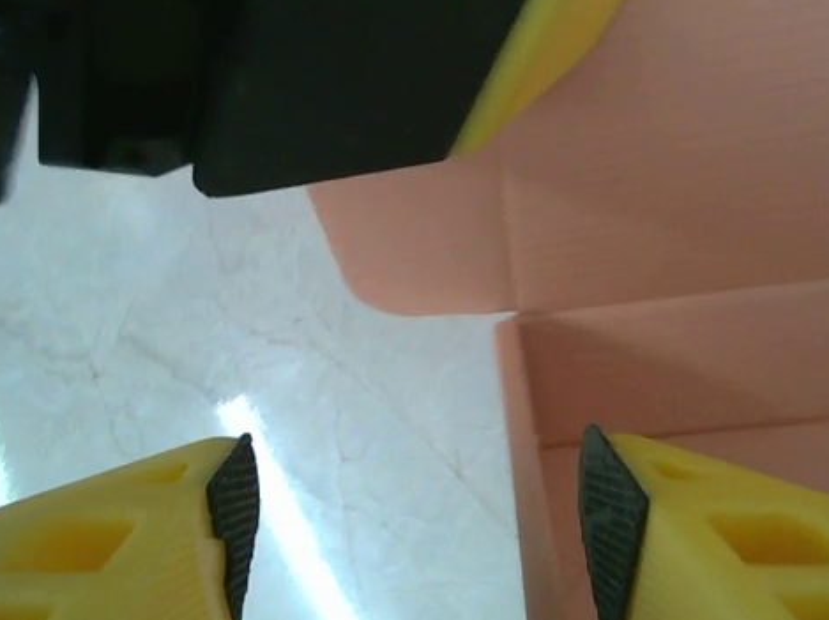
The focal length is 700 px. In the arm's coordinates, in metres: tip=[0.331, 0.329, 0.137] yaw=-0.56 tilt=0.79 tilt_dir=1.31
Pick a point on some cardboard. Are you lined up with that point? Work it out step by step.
Cardboard: pixel (727, 225)
Where the gripper would land if lowered straight down: (539, 440)
Error right in the image ≈ 0.050 m
Error up in the image ≈ 0.044 m
Image right, in the arm's axes = (cos(yaw), sin(yaw)) = (cos(-0.56), sin(-0.56)) = (0.847, -0.531)
Image up, in the arm's axes = (-sin(yaw), cos(yaw)) = (0.531, 0.847)
Move = error right * image right + error up * image up = 0.050 * (0.847, -0.531) + 0.044 * (0.531, 0.847) = (0.066, 0.011) m
Goal = tip + move = (0.331, 0.329) + (0.066, 0.011) = (0.397, 0.340) m
Length of the move = sqrt(0.066^2 + 0.011^2) = 0.067 m
Lined up (within 0.02 m)? 0.067 >= 0.02, so no
